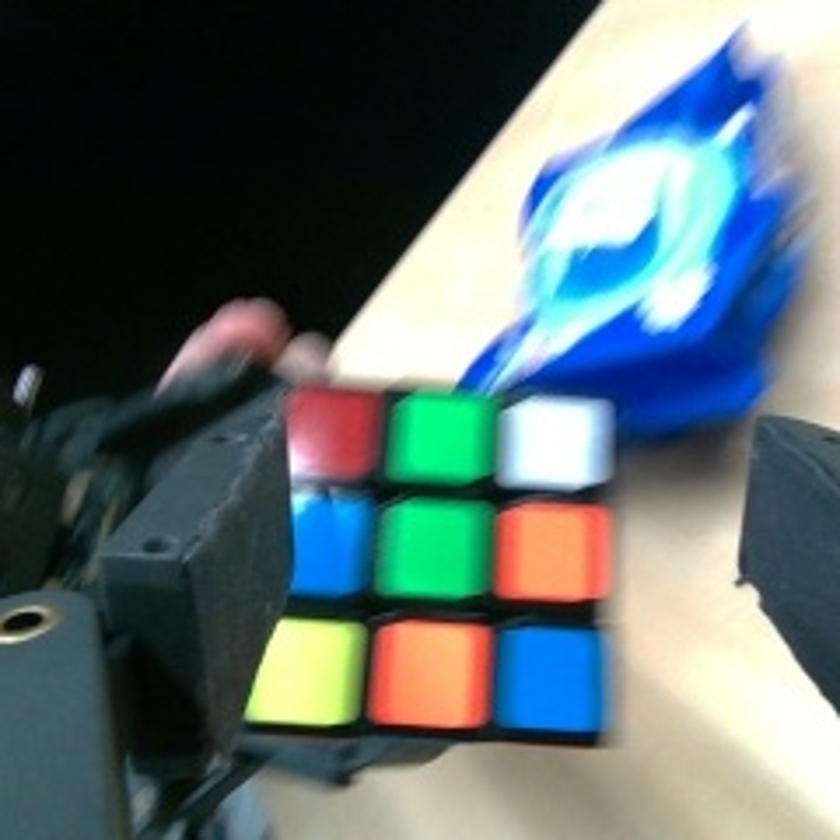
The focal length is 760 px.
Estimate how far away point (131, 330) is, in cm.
104.3
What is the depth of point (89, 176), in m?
0.999
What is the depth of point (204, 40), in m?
1.025
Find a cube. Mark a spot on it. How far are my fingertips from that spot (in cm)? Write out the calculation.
Where the fingertips would meet: pixel (516, 464), depth ≈ 11.2 cm
Cube: pixel (442, 554), depth ≈ 15.4 cm
Ahead = object depth - fingertip depth = 15.4 - 11.2 = 4.2 cm
Right of the fingertips ≈ -1.1 cm
Down from the fingertips ≈ 2.1 cm
Total distance = √(ahead² + right² + down²) = √(4.2² + (-1.1)² + 2.1²) = 4.8 cm
